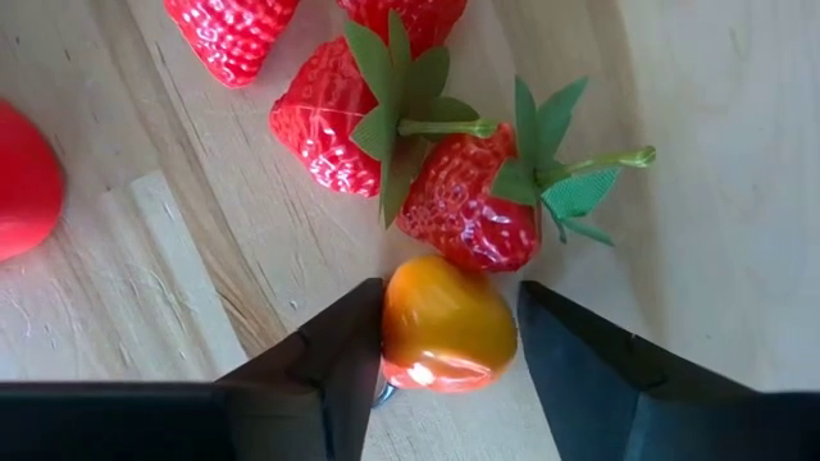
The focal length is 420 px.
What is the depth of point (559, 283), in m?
0.109
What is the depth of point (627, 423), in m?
0.060
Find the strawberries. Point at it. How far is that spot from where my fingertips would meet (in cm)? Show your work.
Where the fingertips would meet: at (451, 307), depth ≈ 11.0 cm
Strawberries: at (468, 210), depth ≈ 8.1 cm
Forward = object depth − fingertip depth = 8.1 − 11.0 = -2.9 cm
Right of the fingertips ≈ 0.1 cm
Down from the fingertips ≈ -2.4 cm
Total distance = √(forward² + right² + down²) = √((-2.9)² + 0.1² + (-2.4)²) = 3.8 cm
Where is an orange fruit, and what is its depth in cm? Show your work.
Position in the image: (447, 324)
Edge pixels: (449, 263), (449, 392)
Size in pixels = 392 − 263 = 129 px
Real size ≈ 2.9 cm
Distance from the camera = focal length × real size ÷ size in pixels = 420 × 2.9 ÷ 129 = 9.4 cm
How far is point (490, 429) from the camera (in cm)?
11.3
